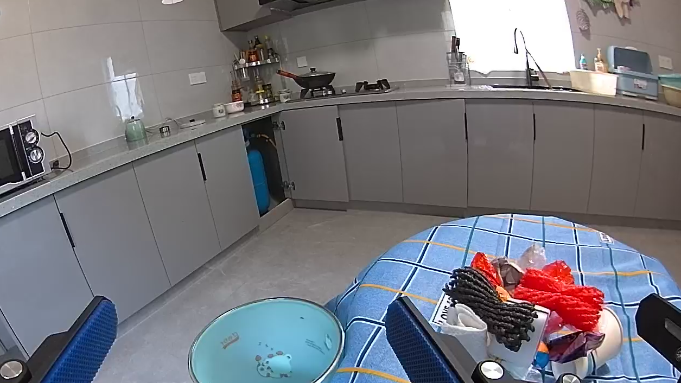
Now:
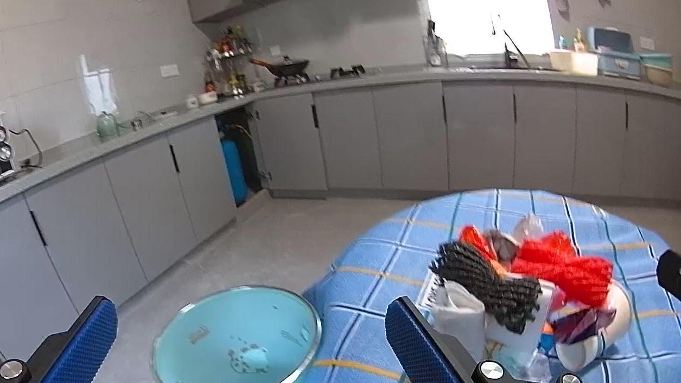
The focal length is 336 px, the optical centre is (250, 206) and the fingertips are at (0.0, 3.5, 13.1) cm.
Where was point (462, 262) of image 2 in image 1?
[470, 287]
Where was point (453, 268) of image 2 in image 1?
[463, 291]
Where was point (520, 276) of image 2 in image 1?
[520, 302]
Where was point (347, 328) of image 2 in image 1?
[368, 340]
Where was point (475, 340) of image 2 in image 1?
[478, 355]
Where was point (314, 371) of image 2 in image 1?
[337, 377]
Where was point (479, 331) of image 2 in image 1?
[482, 347]
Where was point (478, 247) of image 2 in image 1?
[486, 274]
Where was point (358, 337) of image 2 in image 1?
[378, 348]
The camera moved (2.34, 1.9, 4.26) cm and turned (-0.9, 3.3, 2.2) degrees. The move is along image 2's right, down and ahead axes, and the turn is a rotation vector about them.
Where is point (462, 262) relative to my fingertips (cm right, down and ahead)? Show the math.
Match in image 1: (470, 287)
Lens distortion: too large to triangulate
Depth ~ 24.6 cm
Right of the camera ~ 18.3 cm
Down from the camera ~ 4.8 cm
From the fingertips = (right, down, depth) - fingertips = (18.3, 4.8, 24.6) - (0.0, 3.5, 13.1) = (18.3, 1.3, 11.5) cm
Between the fingers? no
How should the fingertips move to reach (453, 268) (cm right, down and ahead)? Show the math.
Match in image 1: (463, 291)
Lens distortion: too large to triangulate
Depth ~ 25.0 cm
Right of the camera ~ 17.7 cm
Down from the camera ~ 5.3 cm
From the fingertips = (right, down, depth) - fingertips = (17.7, 5.3, 25.0) - (0.0, 3.5, 13.1) = (17.7, 1.8, 11.9) cm
Between the fingers? no
